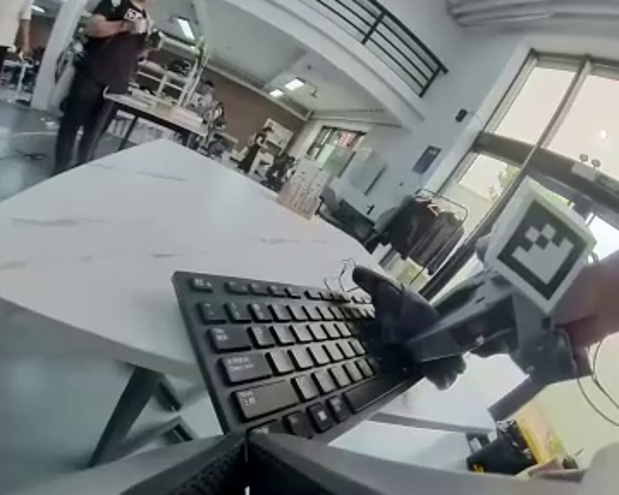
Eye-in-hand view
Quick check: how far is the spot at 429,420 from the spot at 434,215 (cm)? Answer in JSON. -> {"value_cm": 320.8}
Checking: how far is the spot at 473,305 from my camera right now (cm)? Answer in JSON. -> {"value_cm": 22.7}
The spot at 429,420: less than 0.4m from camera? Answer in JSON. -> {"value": true}
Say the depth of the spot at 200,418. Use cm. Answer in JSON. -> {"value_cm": 71.9}
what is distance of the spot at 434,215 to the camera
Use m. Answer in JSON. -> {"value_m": 3.108}
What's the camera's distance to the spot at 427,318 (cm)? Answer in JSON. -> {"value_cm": 26.3}
